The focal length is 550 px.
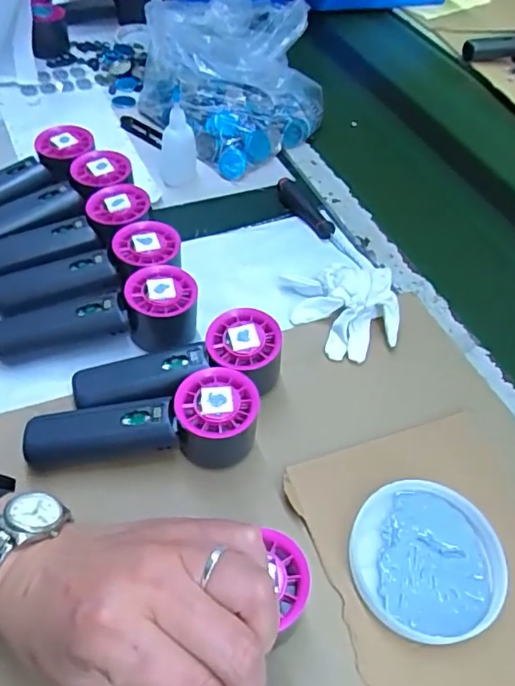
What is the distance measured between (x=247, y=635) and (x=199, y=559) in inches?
1.47

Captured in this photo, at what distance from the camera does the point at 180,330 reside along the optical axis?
1.535 feet

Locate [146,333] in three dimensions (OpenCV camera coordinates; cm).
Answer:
(-9.4, -0.8, 46.8)

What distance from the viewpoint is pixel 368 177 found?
790mm

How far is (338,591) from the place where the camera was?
13.65 inches

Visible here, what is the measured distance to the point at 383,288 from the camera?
483mm

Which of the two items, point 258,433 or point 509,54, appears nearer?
point 258,433

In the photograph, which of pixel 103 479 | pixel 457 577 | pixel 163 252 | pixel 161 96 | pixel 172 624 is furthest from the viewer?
pixel 161 96

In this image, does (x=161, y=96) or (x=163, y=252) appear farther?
(x=161, y=96)

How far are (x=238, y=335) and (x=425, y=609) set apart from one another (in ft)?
0.736

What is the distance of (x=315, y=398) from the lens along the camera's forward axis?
1.467 feet

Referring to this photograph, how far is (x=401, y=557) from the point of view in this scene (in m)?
0.361

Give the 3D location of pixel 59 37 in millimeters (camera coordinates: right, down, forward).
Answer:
(-281, -435, 791)

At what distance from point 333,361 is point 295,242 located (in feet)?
0.529

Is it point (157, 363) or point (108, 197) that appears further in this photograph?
point (108, 197)

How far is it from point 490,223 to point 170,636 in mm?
721

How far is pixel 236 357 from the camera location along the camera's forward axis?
0.406 m

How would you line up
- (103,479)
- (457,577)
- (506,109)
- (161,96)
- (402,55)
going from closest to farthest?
(457,577), (103,479), (161,96), (506,109), (402,55)

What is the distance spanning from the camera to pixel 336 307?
484 millimetres

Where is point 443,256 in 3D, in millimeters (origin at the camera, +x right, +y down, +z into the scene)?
(284, -132, 820)

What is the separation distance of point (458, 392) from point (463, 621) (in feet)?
0.582

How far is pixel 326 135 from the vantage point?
76.3 cm

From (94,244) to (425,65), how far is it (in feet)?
2.632
